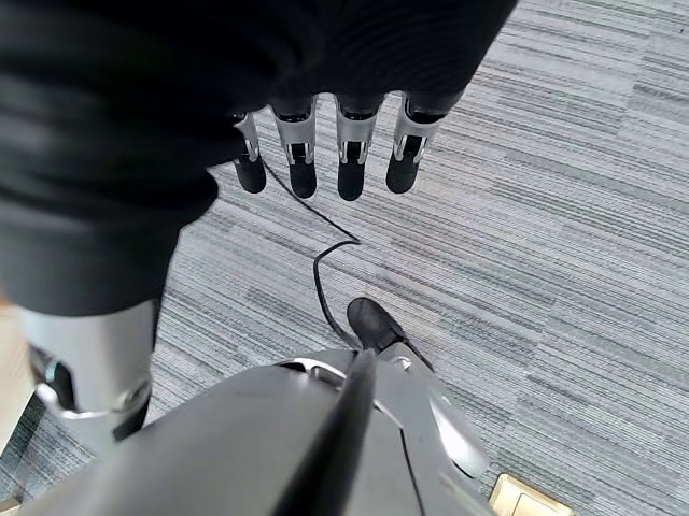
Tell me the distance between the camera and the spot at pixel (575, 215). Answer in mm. 581 millimetres.
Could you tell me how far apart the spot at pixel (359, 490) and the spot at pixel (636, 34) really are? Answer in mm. 928 millimetres.
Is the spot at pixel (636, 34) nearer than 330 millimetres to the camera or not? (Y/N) N.
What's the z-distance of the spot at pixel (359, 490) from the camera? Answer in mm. 77 millimetres.
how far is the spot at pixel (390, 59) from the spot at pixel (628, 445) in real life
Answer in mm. 693 millimetres.
